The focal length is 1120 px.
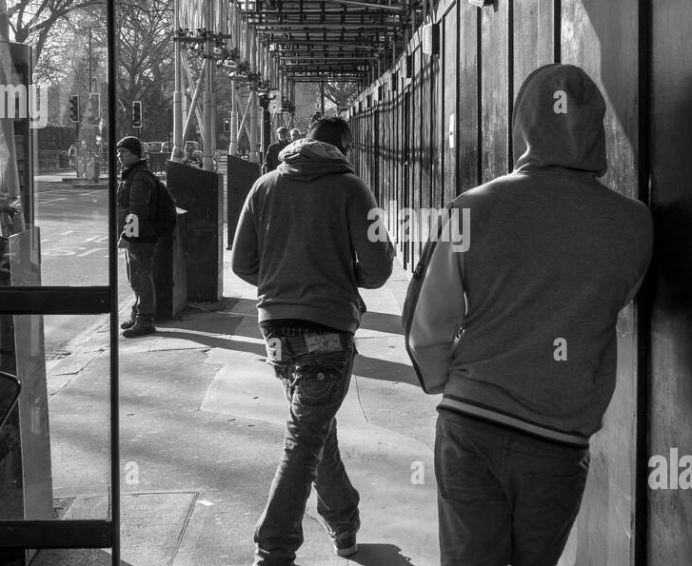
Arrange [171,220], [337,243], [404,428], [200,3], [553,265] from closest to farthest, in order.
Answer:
[553,265] < [337,243] < [404,428] < [171,220] < [200,3]

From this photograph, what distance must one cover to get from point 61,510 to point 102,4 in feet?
8.72

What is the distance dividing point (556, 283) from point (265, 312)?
219cm

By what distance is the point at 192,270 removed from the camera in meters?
14.4

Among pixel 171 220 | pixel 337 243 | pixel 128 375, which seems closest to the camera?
pixel 337 243

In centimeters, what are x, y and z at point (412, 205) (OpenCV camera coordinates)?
(97, -112, 1626)

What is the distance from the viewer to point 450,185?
10.2 m

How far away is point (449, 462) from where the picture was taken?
9.95 ft

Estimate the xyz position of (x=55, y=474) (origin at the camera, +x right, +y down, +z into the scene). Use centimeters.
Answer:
(-173, 114, 682)

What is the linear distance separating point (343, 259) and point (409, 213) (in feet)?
39.2

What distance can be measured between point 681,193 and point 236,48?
19.0m

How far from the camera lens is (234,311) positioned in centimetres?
1417

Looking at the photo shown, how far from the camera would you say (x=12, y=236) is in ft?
18.0

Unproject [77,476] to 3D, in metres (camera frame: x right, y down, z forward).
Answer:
(-1.59, 1.15, 6.77)

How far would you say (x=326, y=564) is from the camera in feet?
17.0

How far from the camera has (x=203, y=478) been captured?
660 centimetres

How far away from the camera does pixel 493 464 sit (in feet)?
9.73

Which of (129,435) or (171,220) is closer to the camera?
(129,435)

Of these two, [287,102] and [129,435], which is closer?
[129,435]

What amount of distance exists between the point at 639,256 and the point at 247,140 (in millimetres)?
37823

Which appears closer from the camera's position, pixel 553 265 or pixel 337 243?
pixel 553 265

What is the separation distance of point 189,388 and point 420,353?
6325 millimetres

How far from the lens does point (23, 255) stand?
18.3ft
